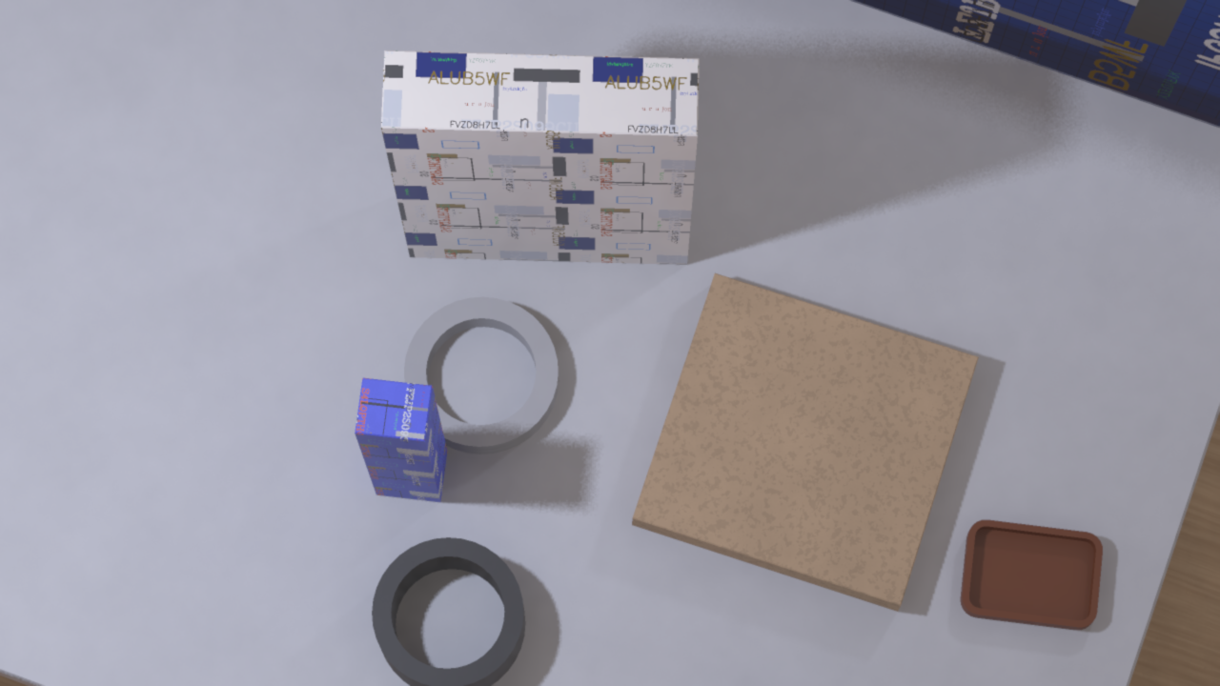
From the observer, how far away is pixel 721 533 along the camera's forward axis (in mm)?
2206

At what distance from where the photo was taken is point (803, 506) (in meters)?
2.21

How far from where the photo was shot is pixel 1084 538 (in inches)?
87.37

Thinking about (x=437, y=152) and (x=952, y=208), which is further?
(x=952, y=208)

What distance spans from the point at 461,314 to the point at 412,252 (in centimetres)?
6.1

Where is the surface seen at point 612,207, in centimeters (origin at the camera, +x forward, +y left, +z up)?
(214.8, -0.2, 9.0)

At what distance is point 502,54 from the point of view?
2.01 meters

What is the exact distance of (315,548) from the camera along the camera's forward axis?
87.78 inches

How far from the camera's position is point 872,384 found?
223.1 cm

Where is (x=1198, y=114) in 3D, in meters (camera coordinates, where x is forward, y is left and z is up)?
(2.444, -0.444, 0.172)

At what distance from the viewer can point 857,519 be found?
2.21m

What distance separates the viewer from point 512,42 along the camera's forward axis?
7.614 feet

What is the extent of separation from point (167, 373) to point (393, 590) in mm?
235

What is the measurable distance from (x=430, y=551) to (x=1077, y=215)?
0.52 m

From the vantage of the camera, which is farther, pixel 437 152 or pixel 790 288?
pixel 790 288

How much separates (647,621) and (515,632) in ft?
0.34
